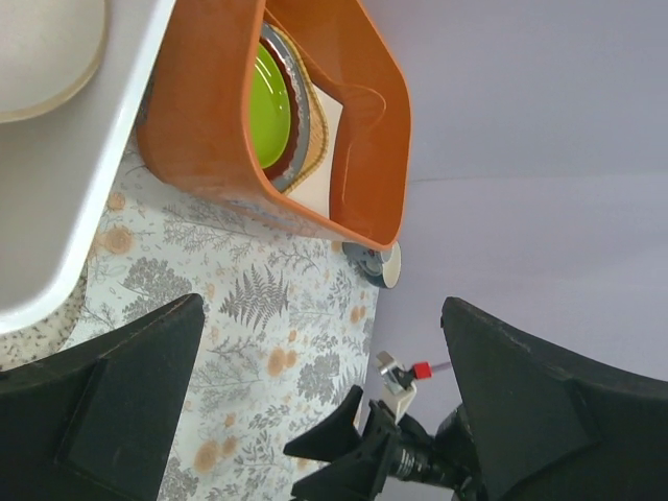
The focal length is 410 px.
**Question:** How far does point column 572, row 181 lie from the point of view of this shot? Use a full sentence.
**Answer:** From where the picture was taken, point column 572, row 181 is about 91.1 cm away.

**Question:** How far does point column 197, row 187 lie from the point of view of this shot? Use a full sentence.
**Answer:** From where the picture was taken, point column 197, row 187 is about 41.9 cm away.

**Question:** How far does point column 497, row 24 lie from the point of view of this shot? Use a full sentence.
**Answer:** From where the picture was taken, point column 497, row 24 is about 54.0 cm away.

**Question:** How far does point column 522, row 439 lie from the point of view of this shot? Use a full sentence.
**Answer:** From where the picture was taken, point column 522, row 439 is about 9.0 cm away.

